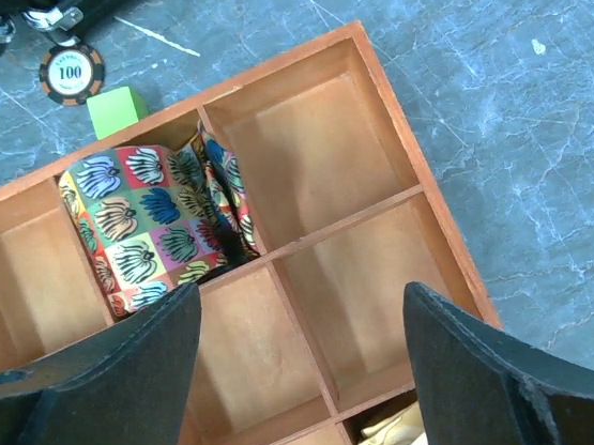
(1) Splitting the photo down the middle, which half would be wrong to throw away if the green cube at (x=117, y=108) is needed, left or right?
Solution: Left
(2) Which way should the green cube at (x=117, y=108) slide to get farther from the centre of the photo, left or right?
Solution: Left
